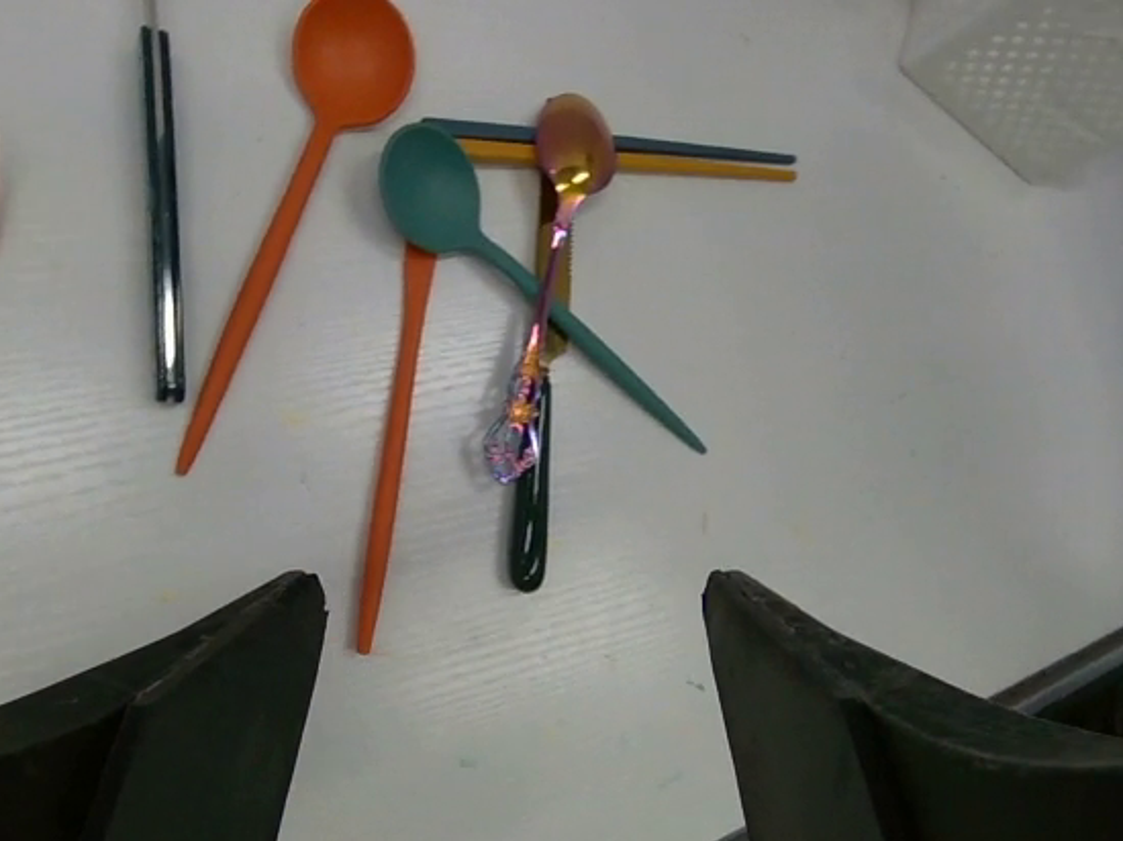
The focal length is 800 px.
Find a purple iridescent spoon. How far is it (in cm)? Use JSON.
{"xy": [572, 133], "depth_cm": 30.8}
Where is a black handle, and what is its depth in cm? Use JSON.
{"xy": [527, 556], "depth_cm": 30.2}
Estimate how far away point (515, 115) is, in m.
0.313
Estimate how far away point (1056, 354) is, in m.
0.469
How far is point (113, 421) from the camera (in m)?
0.246
